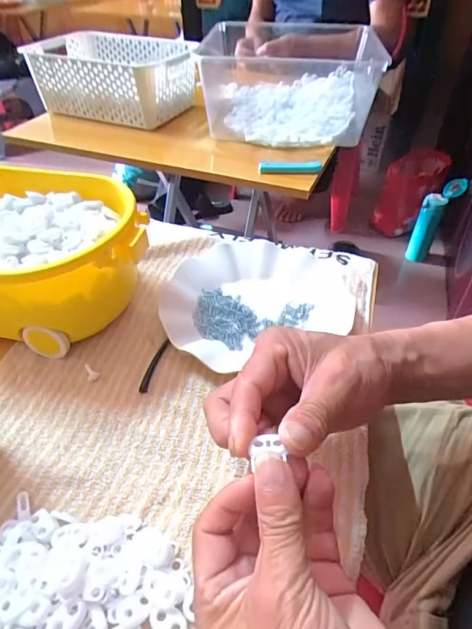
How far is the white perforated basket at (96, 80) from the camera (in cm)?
83.6
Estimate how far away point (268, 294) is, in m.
0.413
